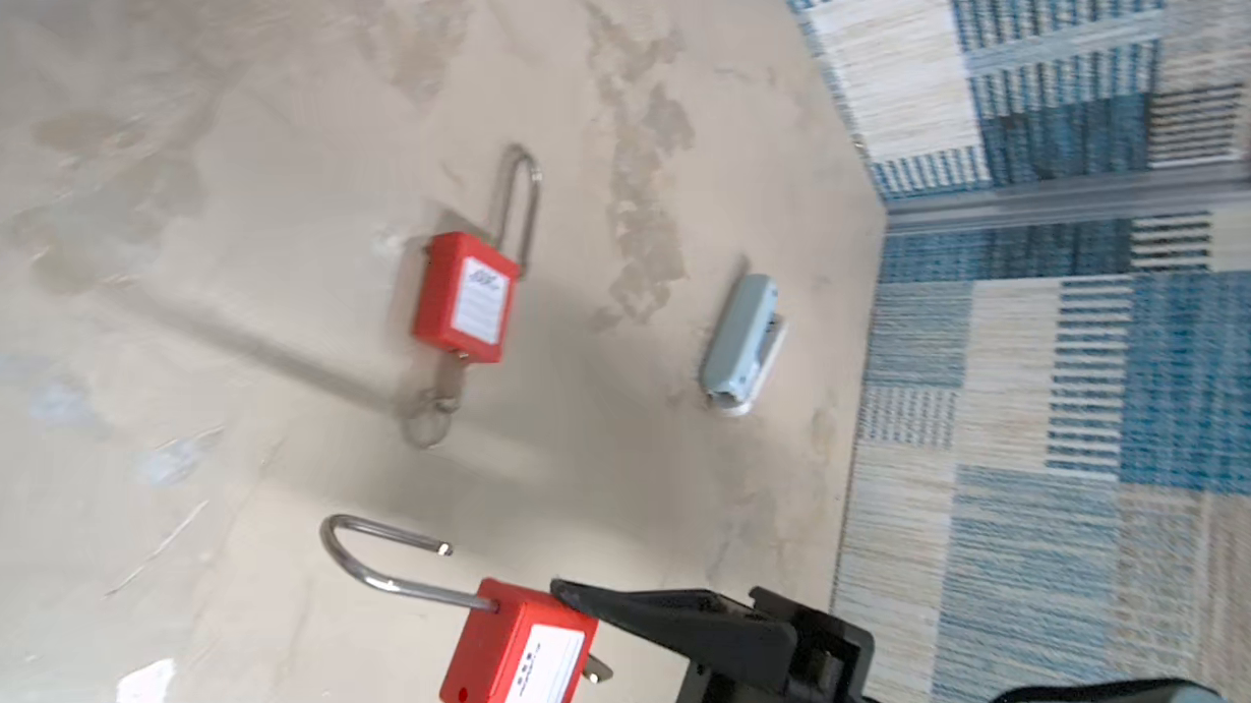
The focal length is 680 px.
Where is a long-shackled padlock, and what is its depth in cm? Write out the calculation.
Location: (471, 281)
Opposite edges: (422, 286), (511, 303)
Size in pixels = √((511 − 422)² + (303 − 286)²) = 91 px
Physical size ≈ 4.1 cm
Depth = focal length × physical size / size in pixels = 680 × 4.1 / 91 = 30.6 cm
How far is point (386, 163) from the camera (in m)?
0.285
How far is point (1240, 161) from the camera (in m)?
0.690
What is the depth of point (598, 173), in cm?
39.6
